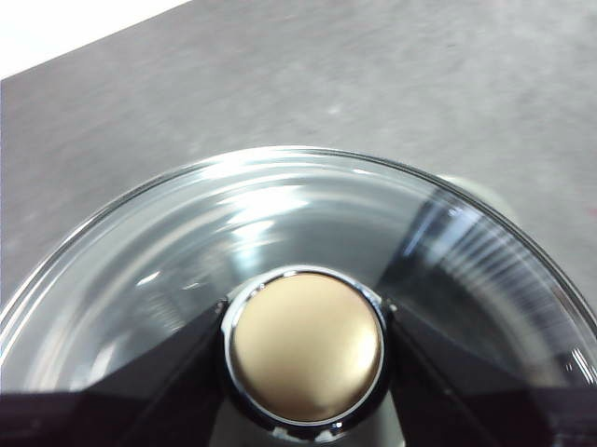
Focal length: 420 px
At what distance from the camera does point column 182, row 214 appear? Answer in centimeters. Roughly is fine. Around 18 cm
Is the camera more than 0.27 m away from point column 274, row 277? No
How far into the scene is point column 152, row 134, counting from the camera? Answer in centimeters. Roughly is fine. Around 45 cm
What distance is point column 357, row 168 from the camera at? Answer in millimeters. Around 199 mm
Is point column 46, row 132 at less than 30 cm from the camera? No
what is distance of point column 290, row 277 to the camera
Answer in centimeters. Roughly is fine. Around 11 cm
